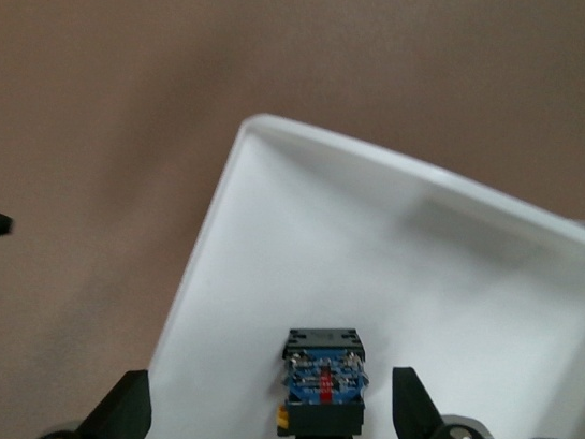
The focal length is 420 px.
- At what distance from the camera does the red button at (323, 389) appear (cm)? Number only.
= 18.0
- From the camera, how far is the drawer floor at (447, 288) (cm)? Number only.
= 19.7
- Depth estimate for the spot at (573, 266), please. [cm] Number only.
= 18.2
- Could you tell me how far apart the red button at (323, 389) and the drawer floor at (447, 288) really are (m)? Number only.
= 0.075
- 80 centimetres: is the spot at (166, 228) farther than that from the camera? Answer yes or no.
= No.
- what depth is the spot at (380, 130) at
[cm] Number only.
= 33.9
